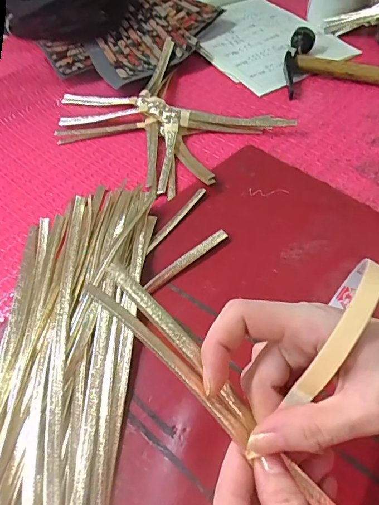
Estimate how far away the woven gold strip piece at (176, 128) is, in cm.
51.3
